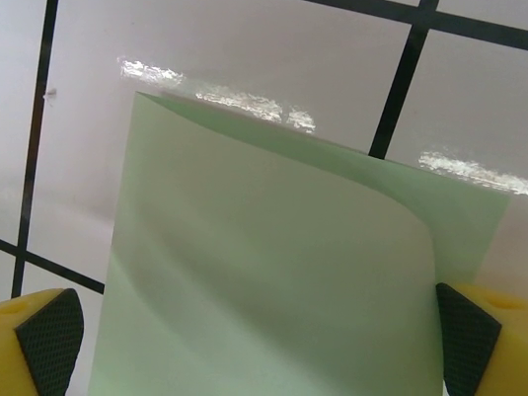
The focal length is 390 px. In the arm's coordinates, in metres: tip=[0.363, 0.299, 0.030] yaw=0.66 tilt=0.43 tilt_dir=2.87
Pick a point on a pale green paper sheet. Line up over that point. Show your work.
Pale green paper sheet: at (266, 275)
Going straight down, the gripper lands at: (268, 281)
Offset right in the picture ≈ -0.001 m
Offset up in the picture ≈ 0.002 m
Picture right, in the arm's axes = (cos(yaw), sin(yaw)) = (cos(0.66), sin(0.66)) = (0.790, 0.613)
Picture up, in the arm's axes = (-sin(yaw), cos(yaw)) = (-0.613, 0.790)
Move = offset right × picture right + offset up × picture up = -0.001 × (0.790, 0.613) + 0.002 × (-0.613, 0.790) = (-0.002, 0.001) m
Target = tip + move = (0.363, 0.299) + (-0.002, 0.001) = (0.361, 0.300) m
Length of the move = √((-0.002)² + 0.001²) = 0.002 m
Lined up to begin with (within 0.02 m)? 0.002 < 0.02, so yes
